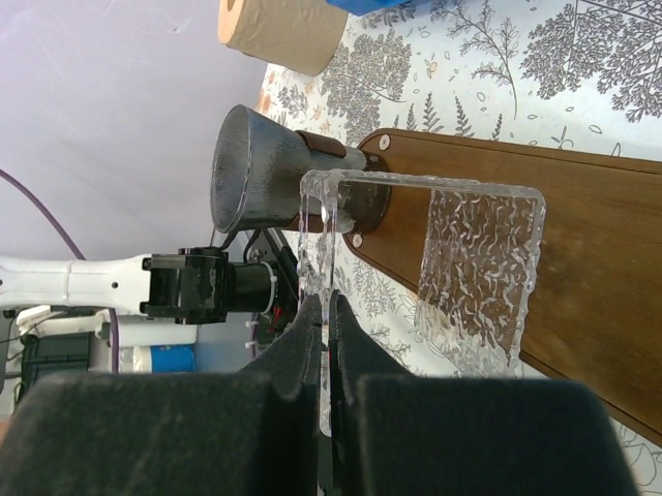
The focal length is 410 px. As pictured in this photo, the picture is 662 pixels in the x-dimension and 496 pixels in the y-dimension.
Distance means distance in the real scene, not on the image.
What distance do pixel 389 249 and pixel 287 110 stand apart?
0.322 meters

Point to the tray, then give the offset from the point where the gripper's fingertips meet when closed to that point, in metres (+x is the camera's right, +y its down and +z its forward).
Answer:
[578, 268], offset (0.111, -0.012, 0.029)

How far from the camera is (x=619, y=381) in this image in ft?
0.529

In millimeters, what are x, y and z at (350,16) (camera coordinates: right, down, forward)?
(19, -243, 413)

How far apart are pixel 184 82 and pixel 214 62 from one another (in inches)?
2.23

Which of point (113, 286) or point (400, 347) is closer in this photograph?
point (400, 347)

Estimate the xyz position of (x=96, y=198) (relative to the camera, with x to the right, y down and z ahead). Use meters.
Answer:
(-0.402, -0.092, 0.690)

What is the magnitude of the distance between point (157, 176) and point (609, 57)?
26.66 inches

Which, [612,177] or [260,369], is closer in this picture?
[260,369]

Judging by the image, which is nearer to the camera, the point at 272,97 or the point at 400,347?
the point at 400,347

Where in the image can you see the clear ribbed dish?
[481, 280]

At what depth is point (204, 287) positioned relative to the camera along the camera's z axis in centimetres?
43.1

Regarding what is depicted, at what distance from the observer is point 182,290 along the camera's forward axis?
16.67 inches

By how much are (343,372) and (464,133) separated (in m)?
0.236

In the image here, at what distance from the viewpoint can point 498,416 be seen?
0.033 meters

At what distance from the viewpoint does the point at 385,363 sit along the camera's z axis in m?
0.085

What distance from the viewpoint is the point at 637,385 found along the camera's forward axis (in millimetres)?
156

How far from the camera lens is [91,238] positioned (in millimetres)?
726

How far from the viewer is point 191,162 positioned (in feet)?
2.359
